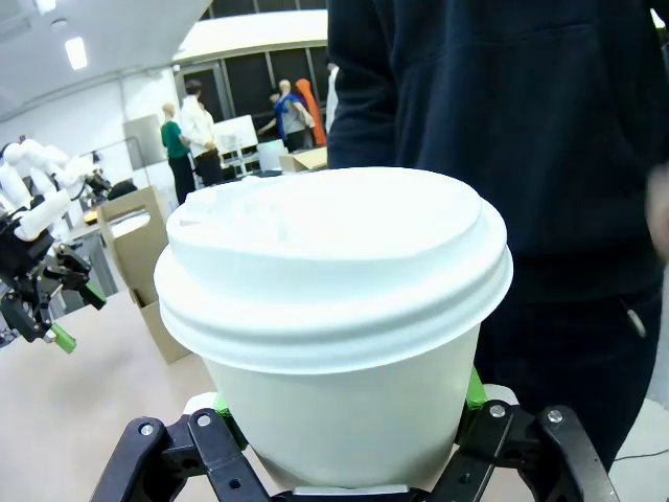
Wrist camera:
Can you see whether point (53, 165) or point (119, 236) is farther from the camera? point (53, 165)
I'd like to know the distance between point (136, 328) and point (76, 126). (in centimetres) around 605.4 cm
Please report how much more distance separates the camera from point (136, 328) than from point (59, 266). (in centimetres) around 18.4 cm
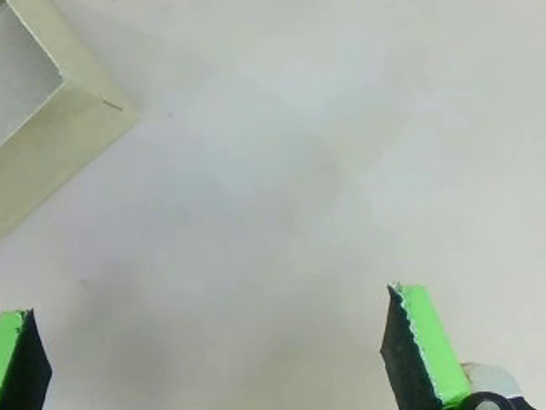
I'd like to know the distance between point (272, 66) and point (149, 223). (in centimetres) around 8.2 cm
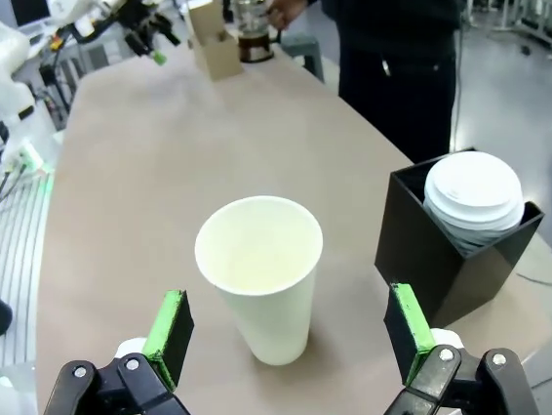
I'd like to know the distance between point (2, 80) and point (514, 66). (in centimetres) around 404.0 cm
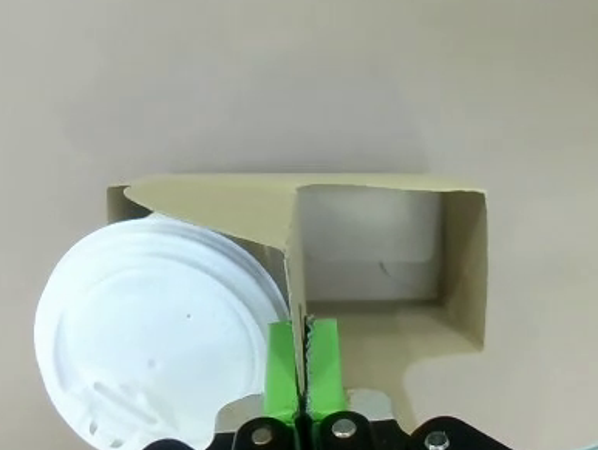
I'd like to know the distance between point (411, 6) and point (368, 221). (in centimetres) around 14.7 cm
